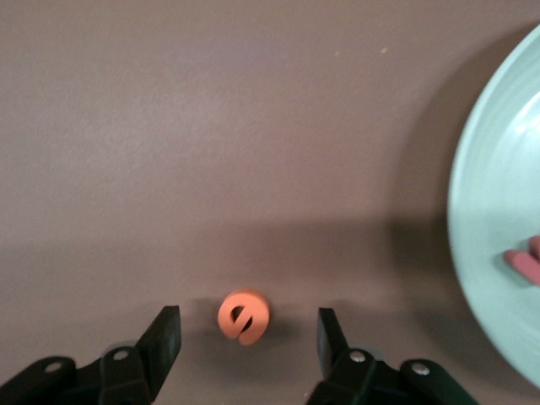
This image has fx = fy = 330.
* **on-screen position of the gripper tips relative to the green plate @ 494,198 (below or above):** below
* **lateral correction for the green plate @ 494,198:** 0.12 m to the right
